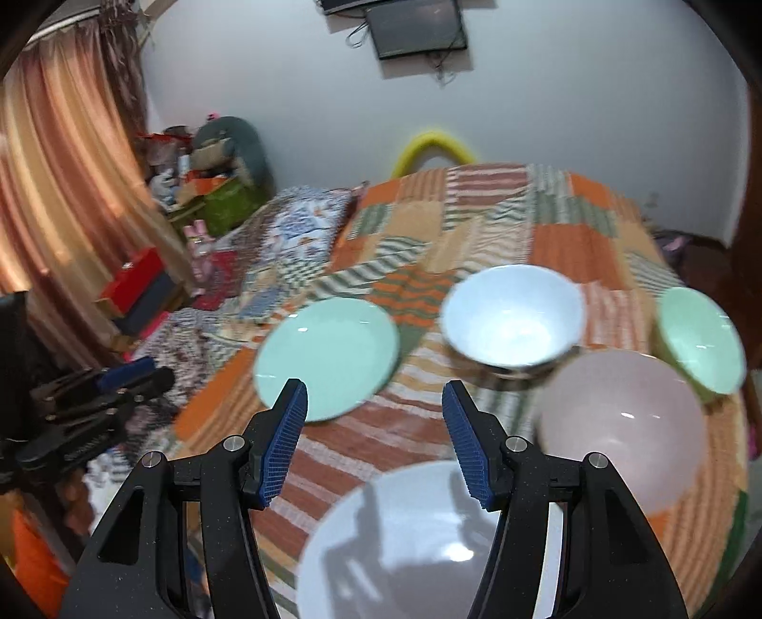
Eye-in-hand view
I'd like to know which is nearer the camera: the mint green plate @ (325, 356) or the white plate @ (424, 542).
The white plate.
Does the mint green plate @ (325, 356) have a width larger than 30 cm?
No.
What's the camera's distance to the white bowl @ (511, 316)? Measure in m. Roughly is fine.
Approx. 0.31 m.
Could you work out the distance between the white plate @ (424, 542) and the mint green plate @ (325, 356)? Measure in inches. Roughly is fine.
Approx. 10 in.
